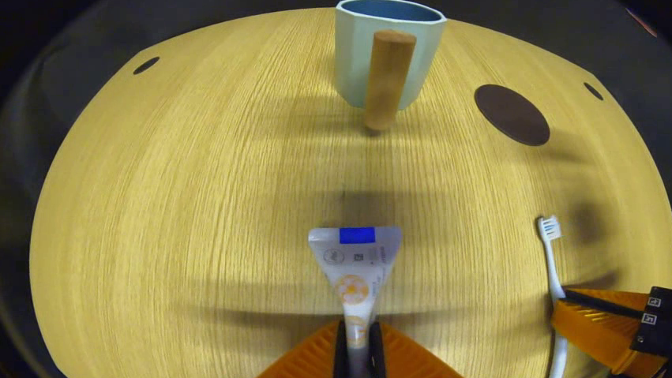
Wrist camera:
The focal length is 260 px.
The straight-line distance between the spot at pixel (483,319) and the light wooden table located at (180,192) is 27.5 centimeters.
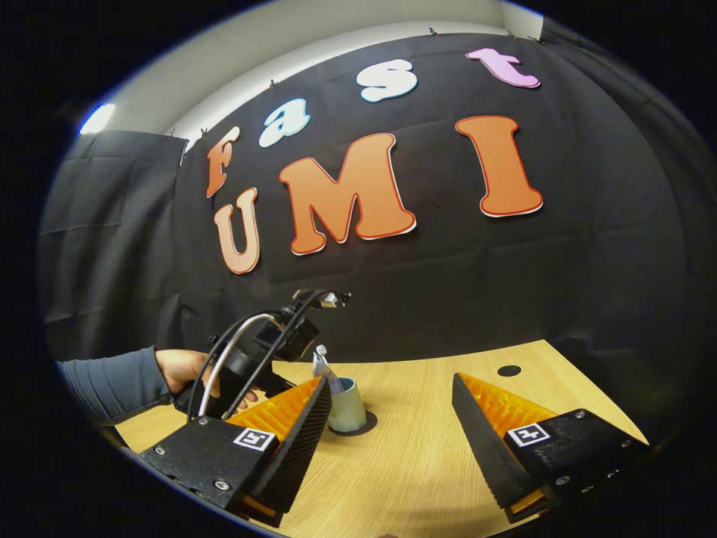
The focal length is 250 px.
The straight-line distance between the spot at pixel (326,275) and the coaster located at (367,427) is 44.0 centimeters.
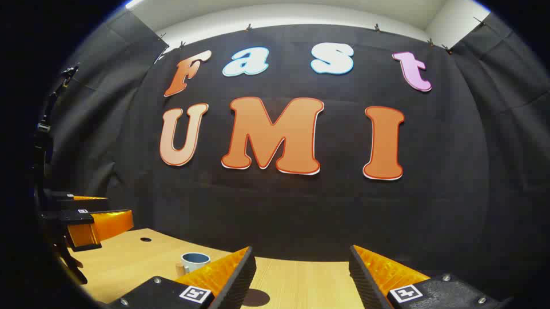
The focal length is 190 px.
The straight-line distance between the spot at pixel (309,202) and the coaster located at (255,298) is 35.7 centimeters.
